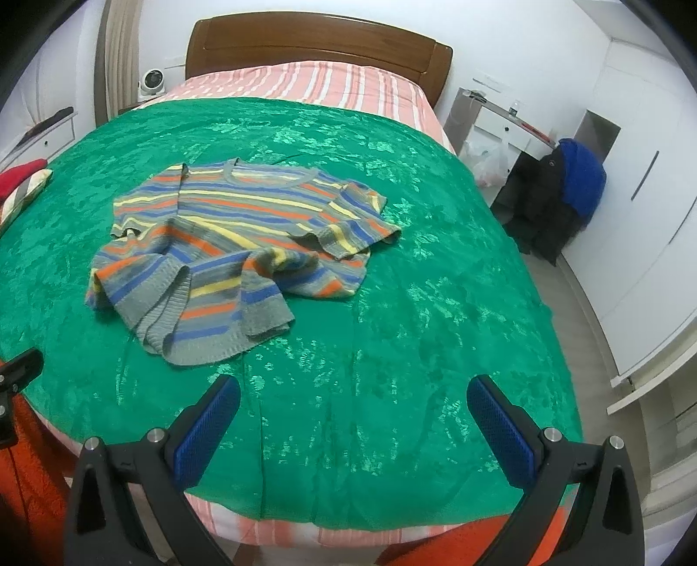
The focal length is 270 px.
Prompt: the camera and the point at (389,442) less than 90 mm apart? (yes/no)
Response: no

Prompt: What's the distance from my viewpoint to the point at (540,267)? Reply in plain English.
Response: The point at (540,267) sits about 1586 mm away.

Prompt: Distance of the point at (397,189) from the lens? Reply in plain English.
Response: The camera is 493 mm from the point at (397,189).

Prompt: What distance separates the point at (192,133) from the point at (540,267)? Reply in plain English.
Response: It comes to 2103 mm.

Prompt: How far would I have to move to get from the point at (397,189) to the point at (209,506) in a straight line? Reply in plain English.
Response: Estimated: 559 mm.

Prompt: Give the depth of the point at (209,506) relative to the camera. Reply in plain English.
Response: It's about 151 mm away.

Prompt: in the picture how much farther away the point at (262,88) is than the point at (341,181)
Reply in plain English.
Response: Something like 590 mm.

